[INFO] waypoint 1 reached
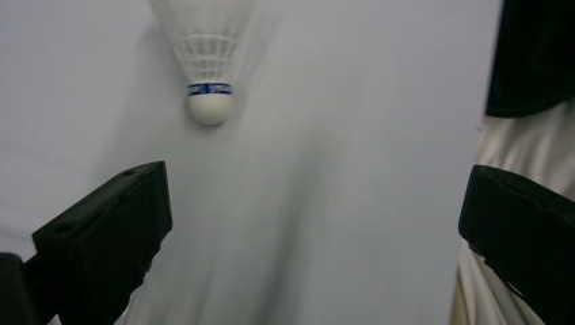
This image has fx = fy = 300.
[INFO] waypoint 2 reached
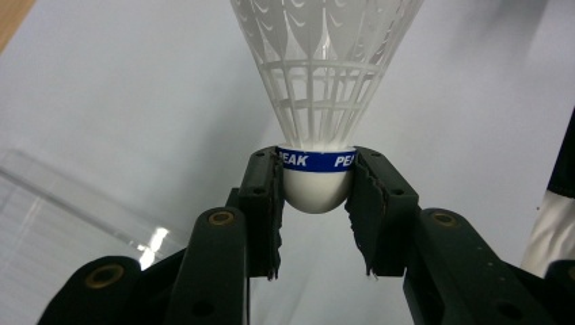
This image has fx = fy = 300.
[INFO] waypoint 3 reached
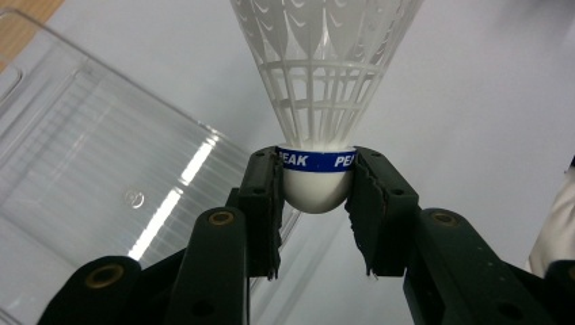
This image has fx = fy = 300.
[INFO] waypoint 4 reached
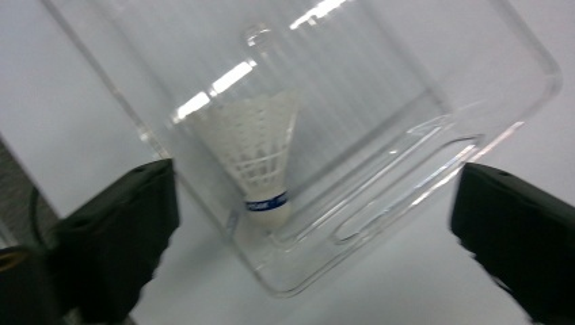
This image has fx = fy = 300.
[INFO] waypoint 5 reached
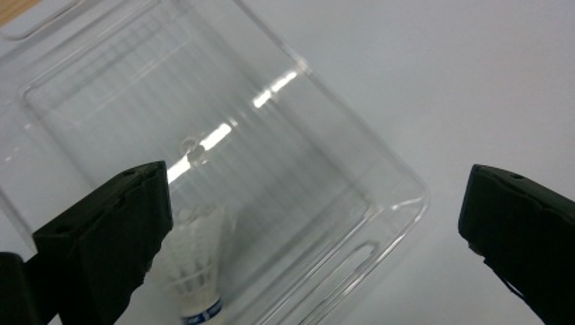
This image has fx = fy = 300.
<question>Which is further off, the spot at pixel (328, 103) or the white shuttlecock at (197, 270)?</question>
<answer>Checking the spot at pixel (328, 103) against the white shuttlecock at (197, 270), the farther from the camera turns out to be the spot at pixel (328, 103).</answer>
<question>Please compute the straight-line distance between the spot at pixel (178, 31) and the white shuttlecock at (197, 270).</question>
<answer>The vector from the spot at pixel (178, 31) to the white shuttlecock at (197, 270) has a length of 18.8 cm.</answer>
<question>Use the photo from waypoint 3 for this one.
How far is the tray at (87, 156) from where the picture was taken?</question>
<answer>The distance from the camera to the tray at (87, 156) is 26.3 cm.</answer>
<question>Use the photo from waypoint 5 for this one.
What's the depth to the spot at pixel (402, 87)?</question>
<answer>The distance between the lens and the spot at pixel (402, 87) is 23.9 cm.</answer>
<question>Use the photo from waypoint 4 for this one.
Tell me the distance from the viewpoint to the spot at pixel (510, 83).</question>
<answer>The camera sees the spot at pixel (510, 83) at a depth of 20.2 cm.</answer>
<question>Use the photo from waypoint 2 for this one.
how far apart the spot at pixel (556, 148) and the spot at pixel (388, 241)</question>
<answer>distance from the spot at pixel (556, 148) to the spot at pixel (388, 241) is roughly 27.1 cm</answer>
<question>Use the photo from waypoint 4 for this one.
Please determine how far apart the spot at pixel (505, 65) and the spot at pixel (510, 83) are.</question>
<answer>From the spot at pixel (505, 65) to the spot at pixel (510, 83) it is 1.3 cm.</answer>
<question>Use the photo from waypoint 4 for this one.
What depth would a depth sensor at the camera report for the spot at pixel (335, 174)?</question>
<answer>Measured from the camera, the spot at pixel (335, 174) is 19.7 cm away.</answer>
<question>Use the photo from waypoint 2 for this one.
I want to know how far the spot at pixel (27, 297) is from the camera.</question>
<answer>The distance between the lens and the spot at pixel (27, 297) is 23.9 cm.</answer>
